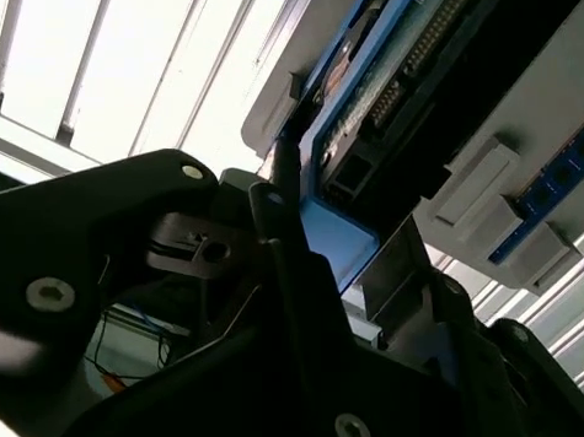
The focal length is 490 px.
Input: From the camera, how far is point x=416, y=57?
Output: 4.5 in
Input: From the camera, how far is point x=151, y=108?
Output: 10.6 in
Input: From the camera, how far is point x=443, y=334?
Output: 3.9 in
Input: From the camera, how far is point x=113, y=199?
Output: 3.7 in
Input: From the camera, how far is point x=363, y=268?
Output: 5.2 in
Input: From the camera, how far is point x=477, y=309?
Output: 12.9 in
